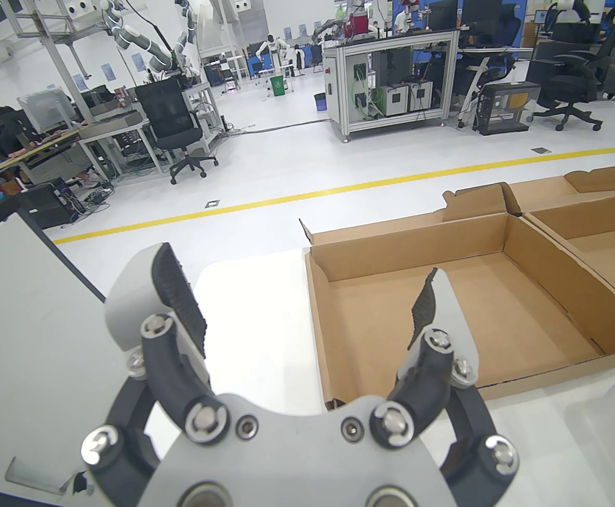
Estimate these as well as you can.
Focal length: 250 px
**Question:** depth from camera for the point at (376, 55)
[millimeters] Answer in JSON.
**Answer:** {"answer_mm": 2874}

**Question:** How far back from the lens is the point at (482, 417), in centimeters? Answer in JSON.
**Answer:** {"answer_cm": 7.0}

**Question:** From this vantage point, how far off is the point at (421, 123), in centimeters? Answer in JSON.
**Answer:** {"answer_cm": 310.5}

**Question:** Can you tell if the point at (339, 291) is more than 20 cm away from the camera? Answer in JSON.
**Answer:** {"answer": true}

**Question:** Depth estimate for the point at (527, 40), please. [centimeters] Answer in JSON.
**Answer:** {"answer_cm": 369.3}

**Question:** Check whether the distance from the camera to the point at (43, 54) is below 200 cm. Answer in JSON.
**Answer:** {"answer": false}

